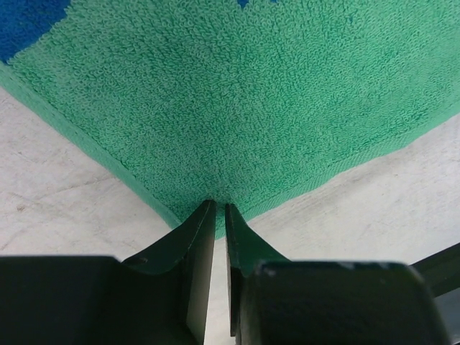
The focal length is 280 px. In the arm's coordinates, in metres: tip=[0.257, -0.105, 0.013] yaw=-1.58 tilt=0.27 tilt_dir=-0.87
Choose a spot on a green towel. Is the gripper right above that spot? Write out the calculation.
Green towel: pixel (240, 102)
Where the gripper would land: (218, 205)
Gap right in the picture ≈ 0.010 m
Gap up in the picture ≈ 0.058 m
Picture right, in the arm's axes = (cos(yaw), sin(yaw)) = (cos(-1.58), sin(-1.58)) = (-0.009, -1.000)
Picture up, in the arm's axes = (-sin(yaw), cos(yaw)) = (1.000, -0.009)
Move = gap right × picture right + gap up × picture up = 0.010 × (-0.009, -1.000) + 0.058 × (1.000, -0.009) = (0.058, -0.011) m
Goal = tip + move = (0.257, -0.105) + (0.058, -0.011) = (0.315, -0.116) m
Length of the move = √(0.058² + (-0.011)²) = 0.059 m
Lined up (within 0.02 m)? 0.059 ≥ 0.02, so no
